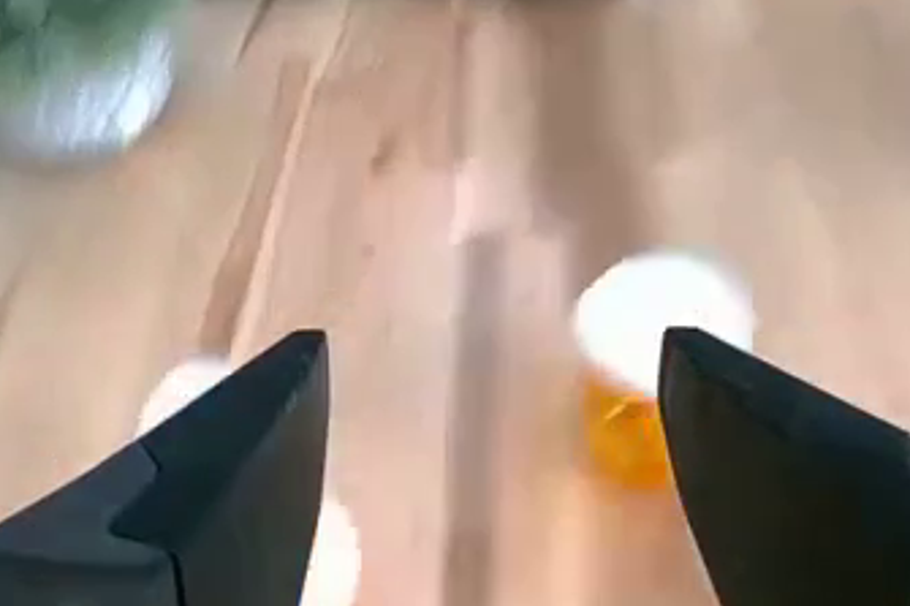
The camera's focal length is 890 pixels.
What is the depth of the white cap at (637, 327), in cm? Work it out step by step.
Physical size ≈ 5.2 cm
Opposite edges: (584, 353), (737, 281)
Apparent size = √((737 − 584)² + (353 − 281)²) = 169 px
Depth = focal length × physical size / apparent size = 890 × 5.2 / 169 = 27.4 cm
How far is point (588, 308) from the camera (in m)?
0.261
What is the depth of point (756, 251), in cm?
35.7
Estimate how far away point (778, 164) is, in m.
0.392
